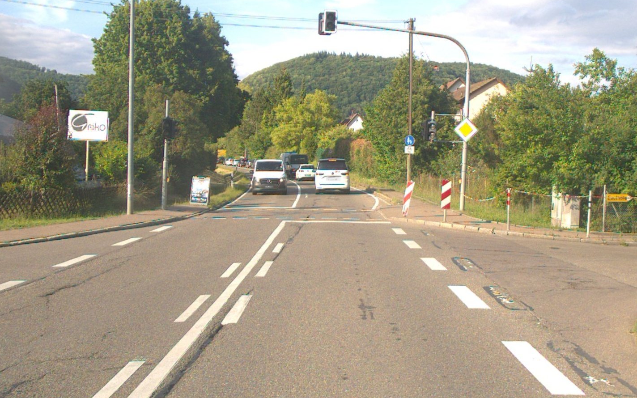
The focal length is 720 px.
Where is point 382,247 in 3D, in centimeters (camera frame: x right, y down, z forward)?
(127, 90, 1431)

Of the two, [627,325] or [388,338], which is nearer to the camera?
[388,338]

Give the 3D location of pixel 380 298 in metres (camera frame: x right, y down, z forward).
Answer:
(0.74, 1.12, 8.54)

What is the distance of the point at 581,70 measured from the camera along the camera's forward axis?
21287mm

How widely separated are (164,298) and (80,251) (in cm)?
581

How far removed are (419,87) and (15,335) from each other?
41271 millimetres

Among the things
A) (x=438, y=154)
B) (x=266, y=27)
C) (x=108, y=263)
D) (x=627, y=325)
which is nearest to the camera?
(x=627, y=325)

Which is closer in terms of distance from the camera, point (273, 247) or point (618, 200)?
point (273, 247)

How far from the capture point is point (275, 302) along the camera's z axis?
328 inches

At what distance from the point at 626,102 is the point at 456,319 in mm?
16358

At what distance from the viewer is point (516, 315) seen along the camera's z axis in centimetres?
756

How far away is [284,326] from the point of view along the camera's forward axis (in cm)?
713

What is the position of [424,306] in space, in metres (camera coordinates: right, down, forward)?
(1.19, 1.15, 8.14)

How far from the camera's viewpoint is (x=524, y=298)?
8.57 meters

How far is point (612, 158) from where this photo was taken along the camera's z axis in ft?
66.1

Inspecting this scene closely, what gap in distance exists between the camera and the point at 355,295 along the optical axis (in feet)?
28.3

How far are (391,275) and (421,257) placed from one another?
2333 mm

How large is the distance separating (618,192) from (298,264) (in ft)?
39.2

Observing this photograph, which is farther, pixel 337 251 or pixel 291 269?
pixel 337 251

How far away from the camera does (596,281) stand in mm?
10681

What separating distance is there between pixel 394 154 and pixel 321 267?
38.5 metres

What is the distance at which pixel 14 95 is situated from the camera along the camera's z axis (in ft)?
140

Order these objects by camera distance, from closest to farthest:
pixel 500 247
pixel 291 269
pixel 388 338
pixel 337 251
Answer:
1. pixel 388 338
2. pixel 291 269
3. pixel 337 251
4. pixel 500 247
